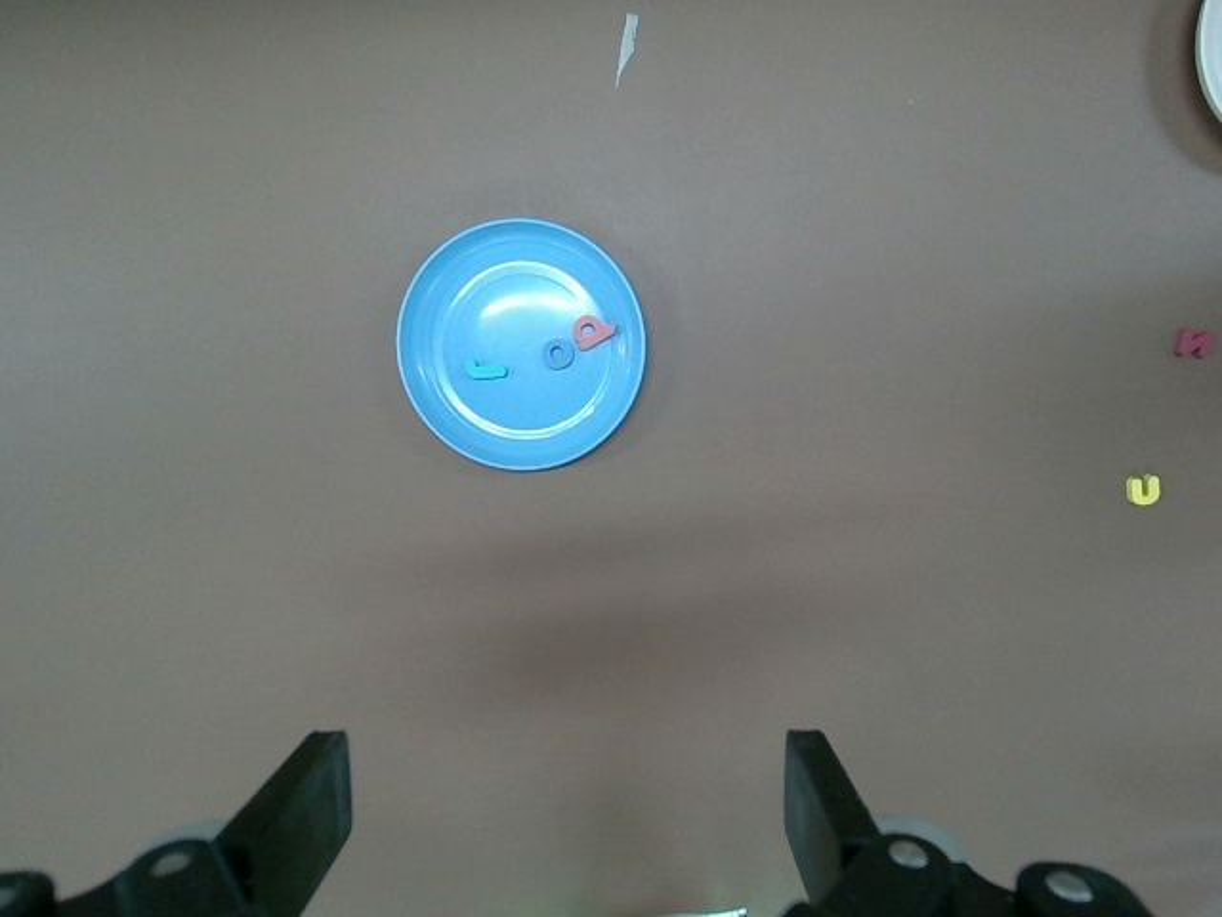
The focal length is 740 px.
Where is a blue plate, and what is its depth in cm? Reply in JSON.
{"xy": [520, 319], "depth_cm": 60.0}
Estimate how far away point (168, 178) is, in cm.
59.2
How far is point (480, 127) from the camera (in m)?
0.586
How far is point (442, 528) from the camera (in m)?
0.633
